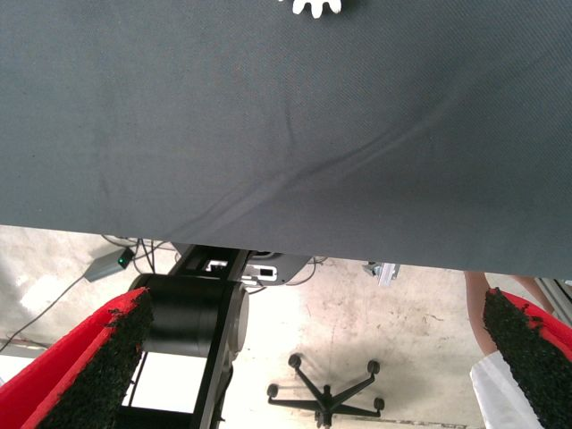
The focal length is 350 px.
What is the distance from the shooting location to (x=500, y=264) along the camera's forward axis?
237 mm

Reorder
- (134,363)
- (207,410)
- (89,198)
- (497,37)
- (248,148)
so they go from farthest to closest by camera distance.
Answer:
(207,410), (89,198), (248,148), (497,37), (134,363)

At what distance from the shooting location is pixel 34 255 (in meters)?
1.548

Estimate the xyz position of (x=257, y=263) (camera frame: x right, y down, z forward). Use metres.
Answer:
(-0.089, 0.124, 1.019)

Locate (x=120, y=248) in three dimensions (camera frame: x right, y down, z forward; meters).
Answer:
(-0.739, 0.122, 1.508)

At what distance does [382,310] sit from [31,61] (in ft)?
5.425

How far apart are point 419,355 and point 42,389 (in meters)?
2.038

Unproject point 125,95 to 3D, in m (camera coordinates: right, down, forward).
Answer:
(-0.089, -0.069, 0.186)

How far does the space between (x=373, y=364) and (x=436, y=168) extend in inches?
75.71

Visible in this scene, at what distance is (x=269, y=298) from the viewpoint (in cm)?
164.9

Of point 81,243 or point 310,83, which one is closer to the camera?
point 310,83

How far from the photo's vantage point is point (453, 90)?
17.2 cm

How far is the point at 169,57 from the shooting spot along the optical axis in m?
0.173

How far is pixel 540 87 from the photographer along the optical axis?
0.167m

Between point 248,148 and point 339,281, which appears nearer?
point 248,148

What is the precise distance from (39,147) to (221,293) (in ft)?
1.144

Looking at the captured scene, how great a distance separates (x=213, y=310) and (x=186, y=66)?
1.276ft

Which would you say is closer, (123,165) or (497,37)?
(497,37)

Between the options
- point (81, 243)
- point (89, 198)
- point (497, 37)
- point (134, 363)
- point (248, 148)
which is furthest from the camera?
point (81, 243)

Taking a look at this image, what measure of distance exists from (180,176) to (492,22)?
7.11 inches

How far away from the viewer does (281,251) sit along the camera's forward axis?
245 millimetres

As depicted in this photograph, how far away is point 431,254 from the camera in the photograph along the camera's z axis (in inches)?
9.26

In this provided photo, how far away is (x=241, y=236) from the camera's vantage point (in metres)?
0.239
